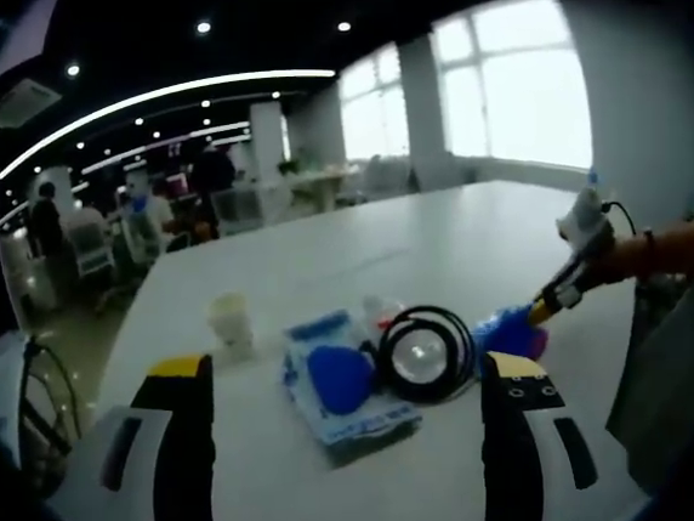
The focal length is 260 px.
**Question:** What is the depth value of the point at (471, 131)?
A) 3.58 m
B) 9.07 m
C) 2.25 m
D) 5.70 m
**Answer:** C) 2.25 m

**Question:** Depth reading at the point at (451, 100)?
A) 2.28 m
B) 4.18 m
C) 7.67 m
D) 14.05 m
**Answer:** A) 2.28 m

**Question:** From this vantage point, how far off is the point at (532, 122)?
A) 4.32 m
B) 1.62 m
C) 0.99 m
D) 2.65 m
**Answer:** B) 1.62 m

